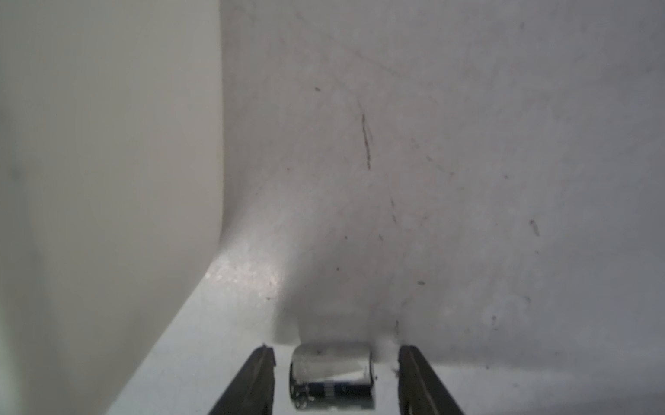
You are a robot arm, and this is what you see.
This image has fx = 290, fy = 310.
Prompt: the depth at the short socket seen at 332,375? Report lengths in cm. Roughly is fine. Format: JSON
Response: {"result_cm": 9}

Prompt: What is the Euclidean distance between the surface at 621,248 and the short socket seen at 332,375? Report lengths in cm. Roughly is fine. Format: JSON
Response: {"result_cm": 9}

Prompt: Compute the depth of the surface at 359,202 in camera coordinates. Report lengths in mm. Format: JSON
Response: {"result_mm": 84}

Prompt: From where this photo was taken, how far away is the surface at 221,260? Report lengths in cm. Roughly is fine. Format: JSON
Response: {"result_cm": 10}

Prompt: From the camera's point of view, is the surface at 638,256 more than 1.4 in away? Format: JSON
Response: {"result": true}

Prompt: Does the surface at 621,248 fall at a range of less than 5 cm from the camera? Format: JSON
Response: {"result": false}

